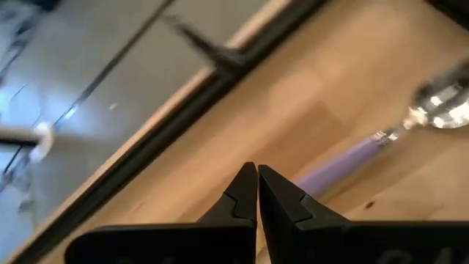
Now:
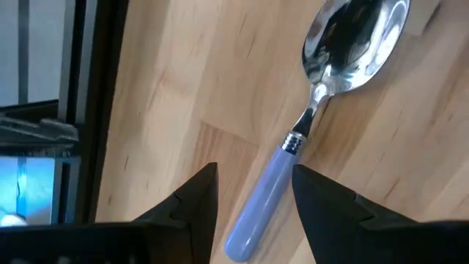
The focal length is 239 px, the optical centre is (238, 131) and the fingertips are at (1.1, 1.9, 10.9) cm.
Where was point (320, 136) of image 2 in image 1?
[400, 148]
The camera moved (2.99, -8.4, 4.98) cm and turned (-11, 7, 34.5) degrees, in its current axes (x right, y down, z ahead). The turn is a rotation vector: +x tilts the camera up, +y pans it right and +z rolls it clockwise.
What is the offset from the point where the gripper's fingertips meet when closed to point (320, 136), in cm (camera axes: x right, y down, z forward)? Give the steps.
Same point in image 1: (400, 148)
Lens distortion: small
Without the rotation = (400, 148) rotated by (11, -7, -34.5) degrees = (336, 21)
Parallax in y = 21 - 136 = -115 px
Pixels from centre = 21 - 131 = -110 px
Depth = (focal length * move down - pixels from centre * move ahead) / parallax = (239 * (-8.4) - (-110) * 4.98) / (-115) = (-2007.6 - (-547.8)) / (-115) = -1459.8 / (-115) = 12.7 cm
Right of the camera = (x - centre x) * depth / focal length = (320 - 238) * 12.7 / 239 = 4.4 cm
Down from the camera = (y - centre y) * depth / focal length = (136 - 131) * 12.7 / 239 = 0.3 cm
From the fingertips = (right, down, depth) - fingertips = (4.4, 0.3, 12.7) - (1.1, 1.9, 10.9) = (3.3, -1.6, 1.8) cm
Between the fingers? no
